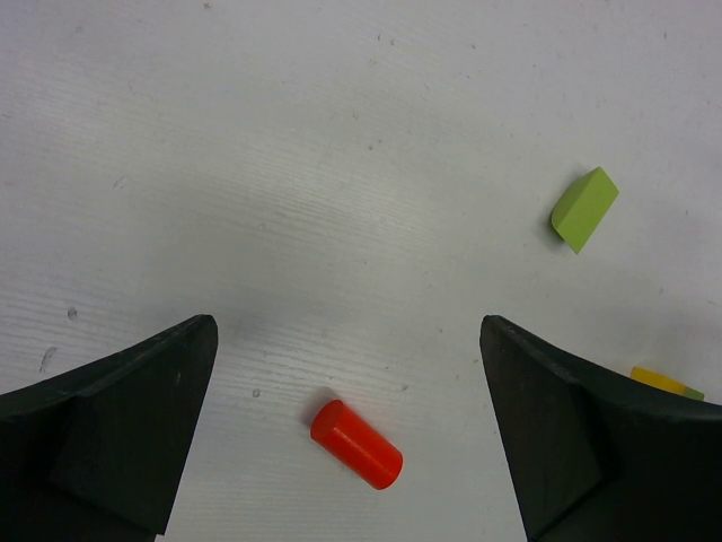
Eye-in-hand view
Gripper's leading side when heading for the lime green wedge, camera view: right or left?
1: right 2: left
1
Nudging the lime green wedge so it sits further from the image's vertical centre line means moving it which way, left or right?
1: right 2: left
1
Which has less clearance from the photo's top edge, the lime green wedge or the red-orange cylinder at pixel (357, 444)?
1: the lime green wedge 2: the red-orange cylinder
1
